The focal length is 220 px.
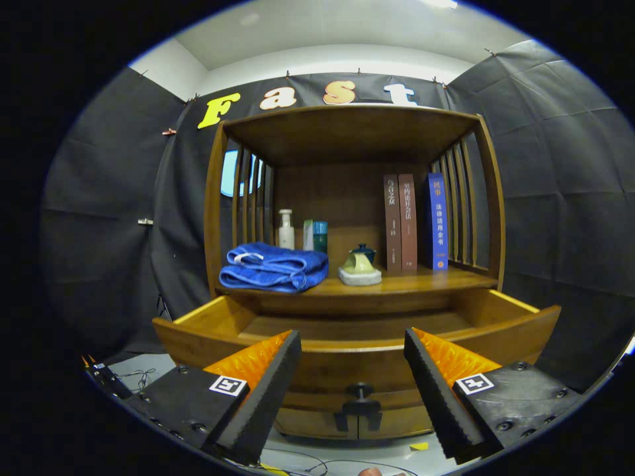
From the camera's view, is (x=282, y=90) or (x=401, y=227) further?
(x=282, y=90)

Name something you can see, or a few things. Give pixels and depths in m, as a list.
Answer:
- countertop [416, 285]: 0.346 m
- white bottle [286, 230]: 0.592 m
- teal container [319, 237]: 0.580 m
- folded blue towel [272, 268]: 0.371 m

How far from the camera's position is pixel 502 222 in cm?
27.4

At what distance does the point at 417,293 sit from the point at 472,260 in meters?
0.196

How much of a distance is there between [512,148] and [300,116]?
0.940 m

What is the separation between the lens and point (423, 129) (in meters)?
0.385

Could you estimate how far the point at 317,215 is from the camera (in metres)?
0.701

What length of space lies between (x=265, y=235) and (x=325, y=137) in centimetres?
36.3

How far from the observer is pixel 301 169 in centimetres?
70.5

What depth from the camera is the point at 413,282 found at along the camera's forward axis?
14.29 inches

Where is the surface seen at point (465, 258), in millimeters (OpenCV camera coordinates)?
(349, 55, 424)

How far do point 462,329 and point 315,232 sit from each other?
0.449 metres

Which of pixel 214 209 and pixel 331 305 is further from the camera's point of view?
pixel 331 305

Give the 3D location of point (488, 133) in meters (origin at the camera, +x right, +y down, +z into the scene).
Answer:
(0.322, -0.249, 0.278)

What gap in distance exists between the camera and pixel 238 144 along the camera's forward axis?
18.30 inches

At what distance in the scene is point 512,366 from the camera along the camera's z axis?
0.046 meters

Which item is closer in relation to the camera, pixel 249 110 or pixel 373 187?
pixel 373 187

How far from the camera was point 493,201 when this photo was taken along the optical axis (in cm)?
29.1
